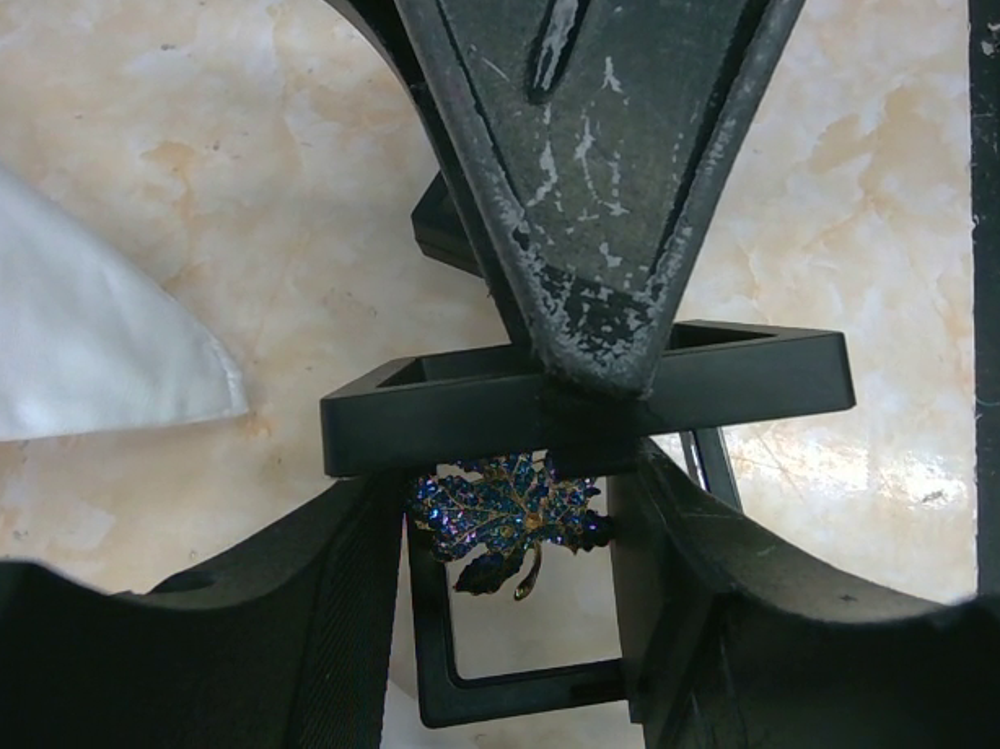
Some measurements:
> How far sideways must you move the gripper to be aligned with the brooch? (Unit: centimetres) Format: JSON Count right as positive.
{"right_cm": -0.4}
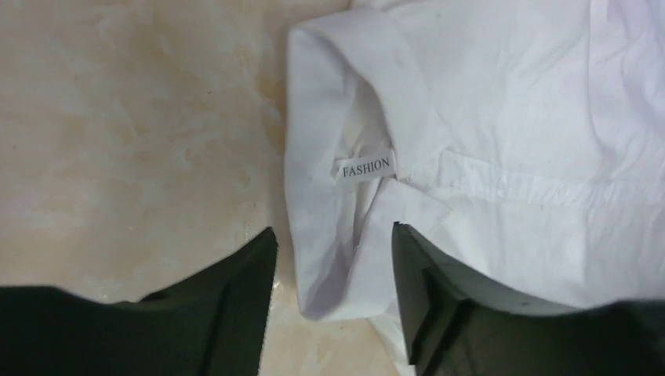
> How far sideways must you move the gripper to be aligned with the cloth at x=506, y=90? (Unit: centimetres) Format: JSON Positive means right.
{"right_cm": 12.7}
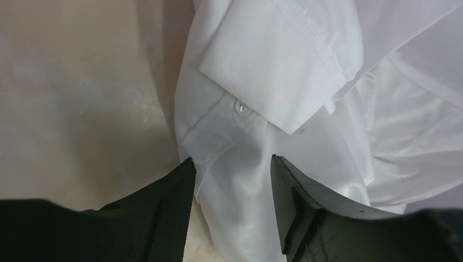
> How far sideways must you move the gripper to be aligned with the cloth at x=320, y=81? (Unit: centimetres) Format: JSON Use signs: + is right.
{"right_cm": 4.8}
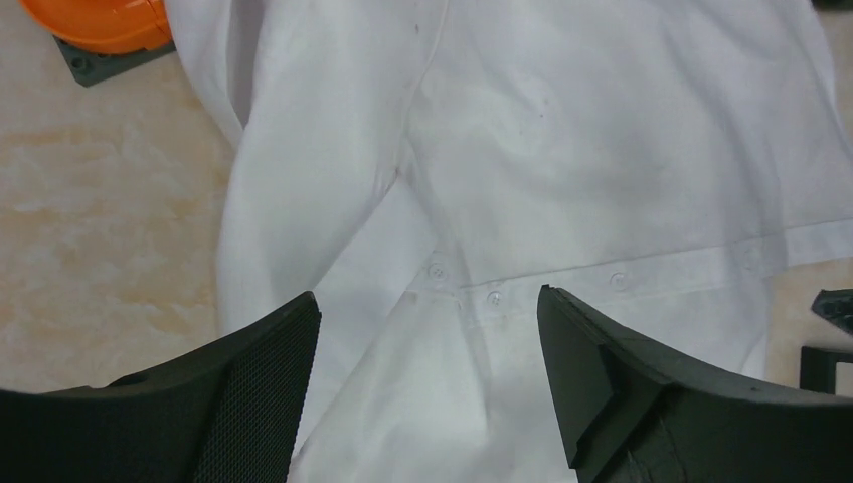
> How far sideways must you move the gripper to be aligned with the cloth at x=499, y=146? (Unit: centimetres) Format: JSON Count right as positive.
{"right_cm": 4.5}
